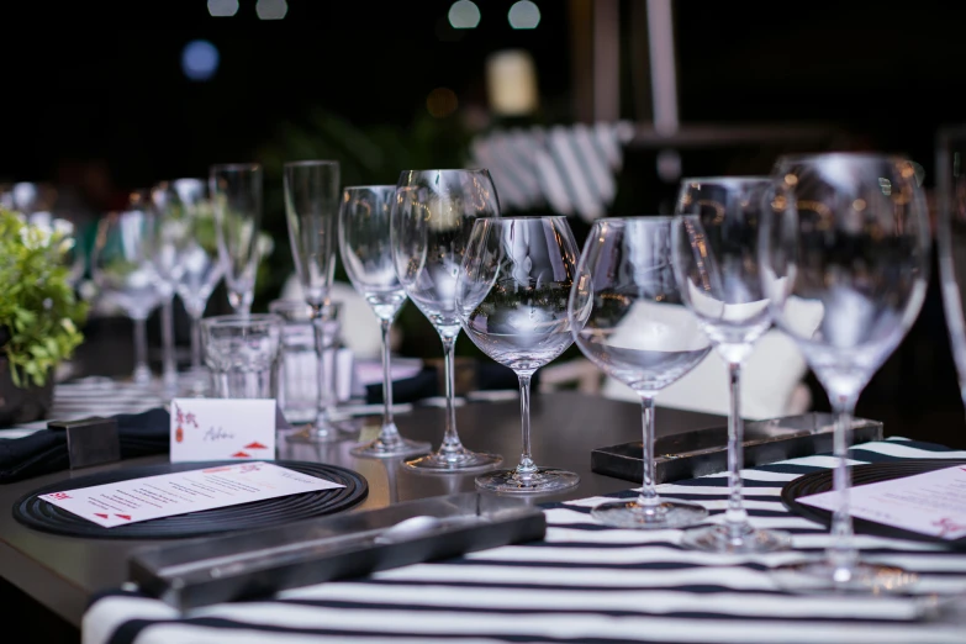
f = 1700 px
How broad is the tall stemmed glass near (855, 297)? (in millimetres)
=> I'd say 83 mm.
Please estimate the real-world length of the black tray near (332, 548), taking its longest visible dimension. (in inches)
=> Estimated 9.8 in.
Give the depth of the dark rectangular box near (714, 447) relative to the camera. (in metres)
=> Roughly 1.263 m from the viewpoint.
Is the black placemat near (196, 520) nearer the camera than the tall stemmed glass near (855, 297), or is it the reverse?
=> The tall stemmed glass is in front.
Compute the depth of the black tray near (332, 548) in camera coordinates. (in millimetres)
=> Its depth is about 1023 mm.
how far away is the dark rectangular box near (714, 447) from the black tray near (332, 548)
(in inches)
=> Somewhere around 14.1 in.
